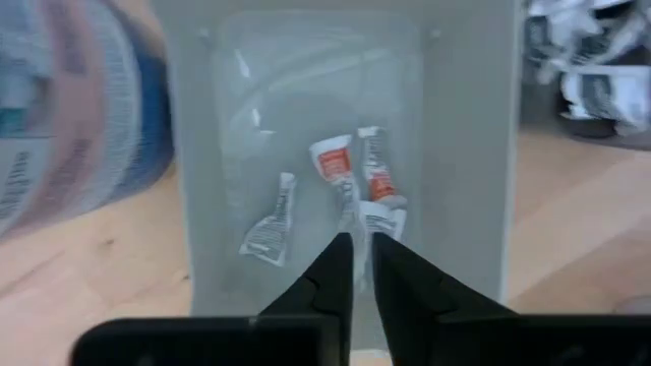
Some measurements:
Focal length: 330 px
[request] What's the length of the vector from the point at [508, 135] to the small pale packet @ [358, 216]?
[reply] 96 millimeters.
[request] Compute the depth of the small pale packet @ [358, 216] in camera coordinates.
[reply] 200 millimeters.
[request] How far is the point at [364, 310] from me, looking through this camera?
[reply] 208 millimeters.
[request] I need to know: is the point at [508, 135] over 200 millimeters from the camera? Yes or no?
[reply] No.
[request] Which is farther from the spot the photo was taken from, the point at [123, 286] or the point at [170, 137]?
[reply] The point at [123, 286].
